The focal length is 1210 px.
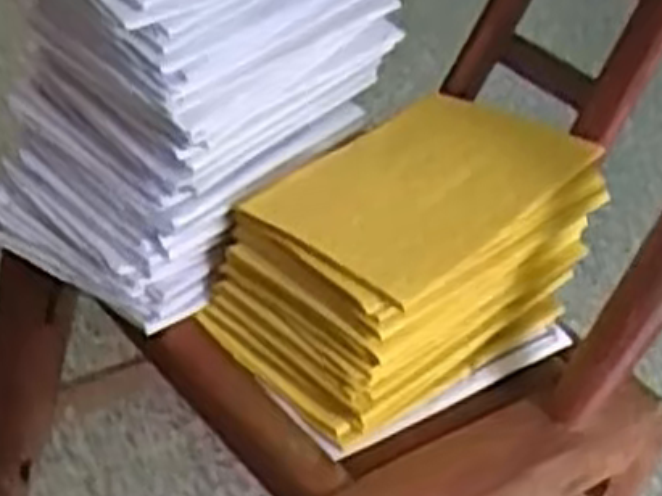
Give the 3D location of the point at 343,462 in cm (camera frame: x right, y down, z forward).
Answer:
(0.6, 11.8, 67.3)

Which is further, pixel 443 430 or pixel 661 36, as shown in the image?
pixel 661 36

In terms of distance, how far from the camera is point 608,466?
2.403 ft

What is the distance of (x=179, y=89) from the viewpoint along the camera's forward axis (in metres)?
0.64

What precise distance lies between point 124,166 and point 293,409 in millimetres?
172

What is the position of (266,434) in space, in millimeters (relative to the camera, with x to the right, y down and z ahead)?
(-37, 104, 679)

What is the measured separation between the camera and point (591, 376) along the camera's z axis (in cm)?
70.6

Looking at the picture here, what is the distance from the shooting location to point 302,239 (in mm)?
692

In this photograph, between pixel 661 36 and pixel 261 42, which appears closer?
pixel 261 42

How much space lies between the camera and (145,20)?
0.60 m

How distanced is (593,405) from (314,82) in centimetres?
25.1

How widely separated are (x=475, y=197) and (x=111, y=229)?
0.22m

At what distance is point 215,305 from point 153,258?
56 mm

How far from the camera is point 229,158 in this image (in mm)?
711

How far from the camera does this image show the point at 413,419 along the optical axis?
70.7 centimetres

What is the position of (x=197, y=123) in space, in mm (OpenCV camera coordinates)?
(-73, -68, 647)

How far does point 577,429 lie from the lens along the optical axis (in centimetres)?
70.6

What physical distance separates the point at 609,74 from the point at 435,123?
11.5 cm

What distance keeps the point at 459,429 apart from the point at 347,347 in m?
0.08

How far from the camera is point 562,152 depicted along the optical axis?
2.548 feet
